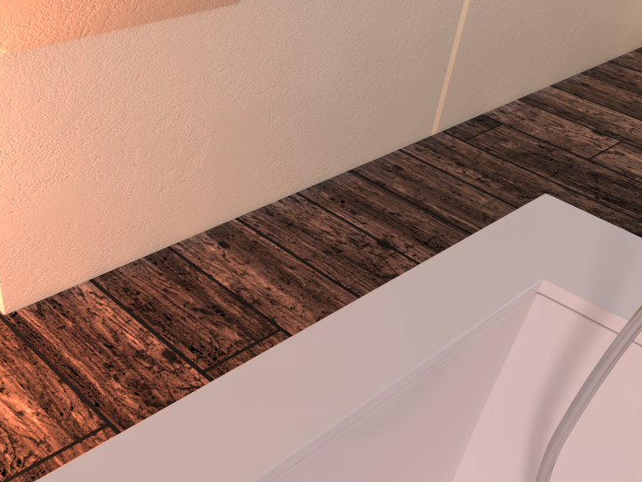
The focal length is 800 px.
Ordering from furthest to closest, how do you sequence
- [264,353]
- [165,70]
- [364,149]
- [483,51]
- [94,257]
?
1. [483,51]
2. [364,149]
3. [94,257]
4. [165,70]
5. [264,353]

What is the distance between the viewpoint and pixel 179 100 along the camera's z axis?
164 centimetres

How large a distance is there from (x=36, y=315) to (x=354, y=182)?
3.11ft

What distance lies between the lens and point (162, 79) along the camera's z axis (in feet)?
5.19

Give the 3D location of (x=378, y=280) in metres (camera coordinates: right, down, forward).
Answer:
(0.13, 0.09, 1.85)

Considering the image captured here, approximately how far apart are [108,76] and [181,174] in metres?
0.34

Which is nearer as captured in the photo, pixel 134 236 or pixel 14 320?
pixel 14 320

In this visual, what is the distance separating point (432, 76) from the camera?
232cm

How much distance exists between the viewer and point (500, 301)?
28.0 inches

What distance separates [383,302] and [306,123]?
1.36m

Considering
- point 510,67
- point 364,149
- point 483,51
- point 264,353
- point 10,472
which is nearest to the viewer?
point 264,353

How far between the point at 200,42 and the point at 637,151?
61.0 inches

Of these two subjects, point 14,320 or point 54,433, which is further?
point 14,320

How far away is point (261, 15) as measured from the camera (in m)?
1.70

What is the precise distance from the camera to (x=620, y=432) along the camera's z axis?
2.43 ft

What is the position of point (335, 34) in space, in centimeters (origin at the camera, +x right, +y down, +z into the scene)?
(3, -49, 191)

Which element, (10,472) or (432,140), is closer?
(10,472)

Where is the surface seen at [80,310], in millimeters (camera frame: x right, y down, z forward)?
(-502, 146, 1648)

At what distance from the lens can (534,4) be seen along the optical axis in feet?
8.31

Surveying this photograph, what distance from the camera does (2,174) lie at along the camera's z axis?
1420 millimetres

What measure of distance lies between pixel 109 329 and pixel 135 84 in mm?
493

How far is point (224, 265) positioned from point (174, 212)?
0.17 metres

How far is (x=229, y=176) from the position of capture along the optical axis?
6.22 feet
